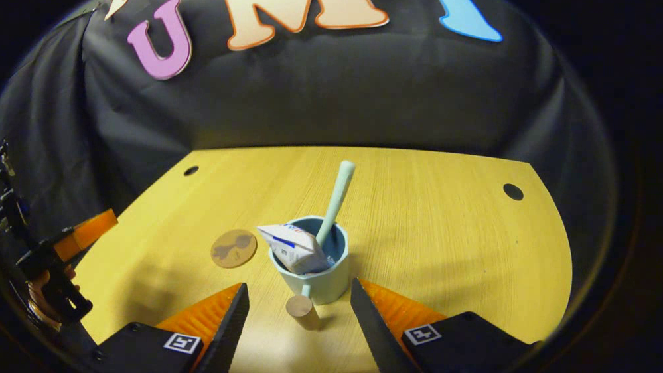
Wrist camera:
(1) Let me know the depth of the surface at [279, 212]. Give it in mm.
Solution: approx. 361 millimetres
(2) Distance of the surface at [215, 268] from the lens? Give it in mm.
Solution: approx. 268 millimetres
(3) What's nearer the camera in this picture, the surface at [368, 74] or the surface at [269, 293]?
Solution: the surface at [269, 293]
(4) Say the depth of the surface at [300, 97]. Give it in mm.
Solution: approx. 464 millimetres
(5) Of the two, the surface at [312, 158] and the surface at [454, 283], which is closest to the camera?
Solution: the surface at [454, 283]
